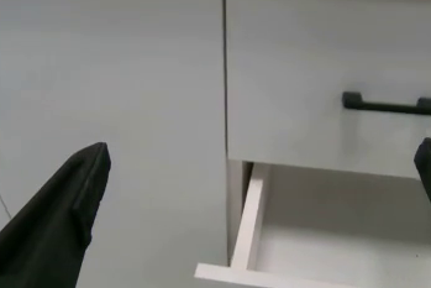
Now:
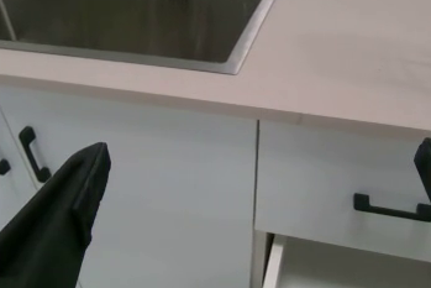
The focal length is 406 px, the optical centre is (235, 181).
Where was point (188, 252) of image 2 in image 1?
[153, 199]
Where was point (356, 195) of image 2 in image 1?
[345, 95]
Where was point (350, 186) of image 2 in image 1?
[338, 80]
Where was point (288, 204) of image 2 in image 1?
[266, 115]
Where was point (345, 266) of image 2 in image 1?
[335, 214]
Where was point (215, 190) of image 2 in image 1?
[179, 105]
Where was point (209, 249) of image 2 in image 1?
[177, 191]
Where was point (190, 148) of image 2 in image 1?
[145, 46]
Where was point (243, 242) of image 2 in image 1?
[217, 177]
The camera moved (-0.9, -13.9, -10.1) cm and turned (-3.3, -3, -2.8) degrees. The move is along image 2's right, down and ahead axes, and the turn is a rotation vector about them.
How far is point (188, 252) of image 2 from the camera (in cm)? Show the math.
Match in image 1: (153, 199)
Lens distortion: small
Without the rotation = (153, 199) rotated by (3.3, 3, 2.8) degrees = (175, 172)
Disparity in y = 172 - 252 = -80 px
Pixels from centre = 172 - 181 = -9 px
Depth = (focal length × move down - pixels from centre × move ahead) / disparity = (406 × (-13.9) - (-9) × (-10.1)) / (-80) = (-5643.4 - 90.9) / (-80) = -5734.3 / (-80) = 71.7 cm
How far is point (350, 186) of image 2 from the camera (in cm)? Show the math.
Match in image 1: (338, 80)
Lens distortion: small
Without the rotation = (338, 80) rotated by (3.3, 3, 2.8) degrees = (368, 59)
Disparity in y = 59 - 186 = -127 px
Pixels from centre = 59 - 181 = -122 px
Depth = (focal length × move down - pixels from centre × move ahead) / disparity = (406 × (-13.9) - (-122) × (-10.1)) / (-127) = (-5643.4 - 1232.2) / (-127) = -6875.6 / (-127) = 54.1 cm
